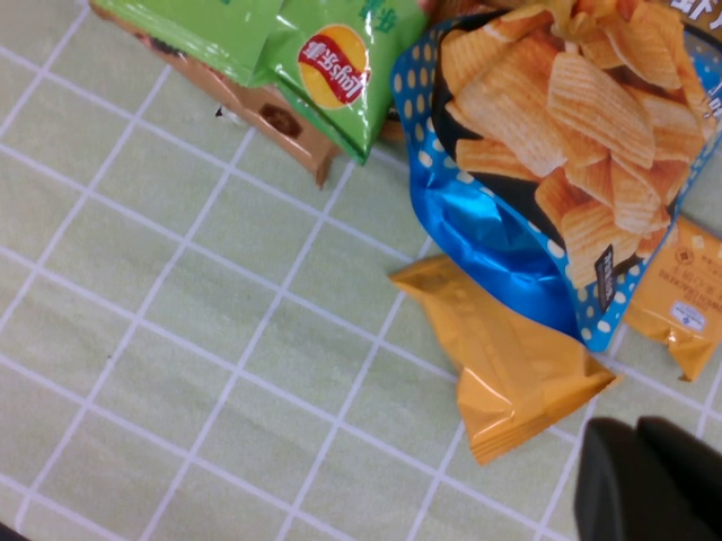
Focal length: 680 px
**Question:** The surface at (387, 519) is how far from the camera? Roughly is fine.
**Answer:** 29 cm

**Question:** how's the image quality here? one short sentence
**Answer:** The scene is well lit, but the image is a bit soft and grainy.

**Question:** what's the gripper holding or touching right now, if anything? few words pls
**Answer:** nothing that I can see

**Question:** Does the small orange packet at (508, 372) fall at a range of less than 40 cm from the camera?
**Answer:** yes

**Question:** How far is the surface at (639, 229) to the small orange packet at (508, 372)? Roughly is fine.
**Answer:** 8 cm

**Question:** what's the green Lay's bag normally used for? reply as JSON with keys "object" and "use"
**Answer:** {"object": "green Lay's bag", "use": "packaging potato chips"}

